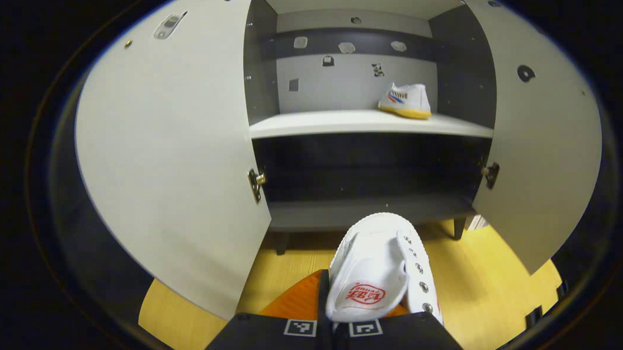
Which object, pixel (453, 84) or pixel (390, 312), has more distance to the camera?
Pixel (453, 84)
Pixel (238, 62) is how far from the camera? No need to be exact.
230 millimeters
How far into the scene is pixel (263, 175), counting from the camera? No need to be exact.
327 millimeters
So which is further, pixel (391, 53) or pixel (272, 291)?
Pixel (391, 53)
